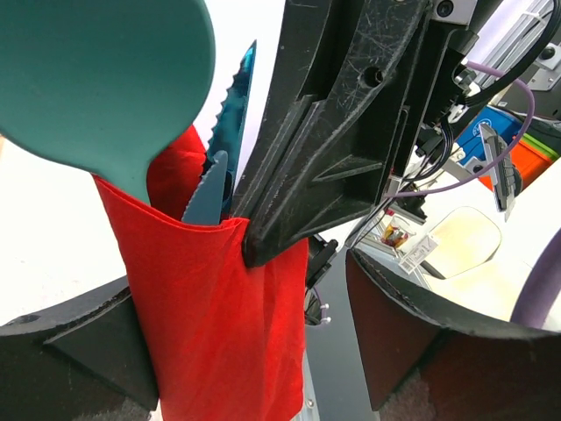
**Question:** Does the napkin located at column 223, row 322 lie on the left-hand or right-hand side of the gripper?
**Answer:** left

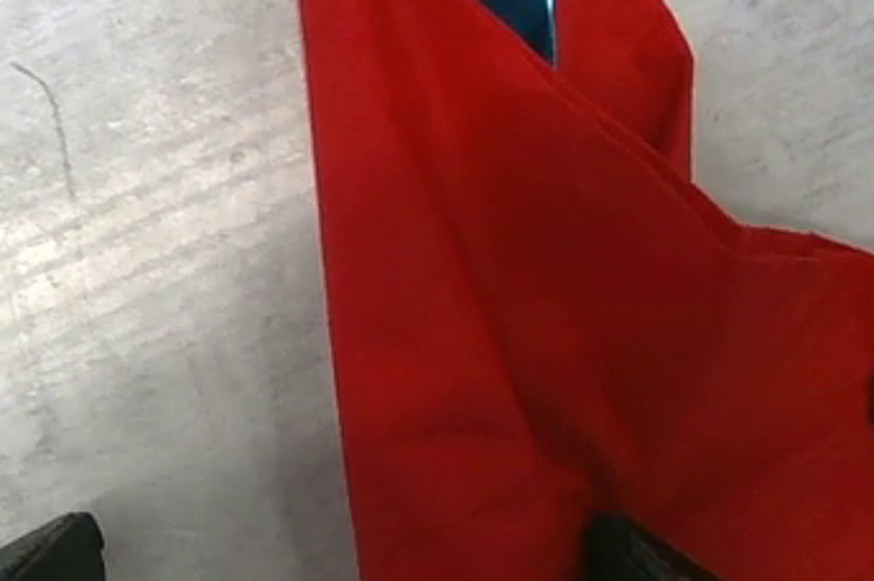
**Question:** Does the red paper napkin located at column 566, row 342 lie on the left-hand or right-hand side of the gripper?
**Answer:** right

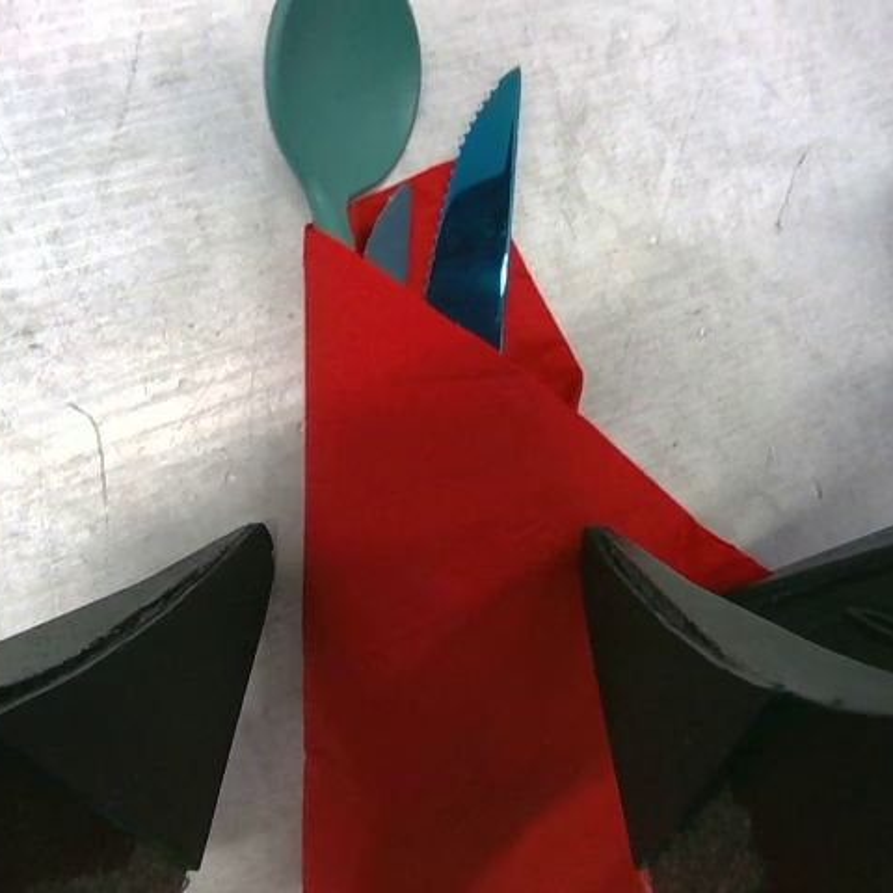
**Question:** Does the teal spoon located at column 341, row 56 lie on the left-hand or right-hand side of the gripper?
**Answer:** left

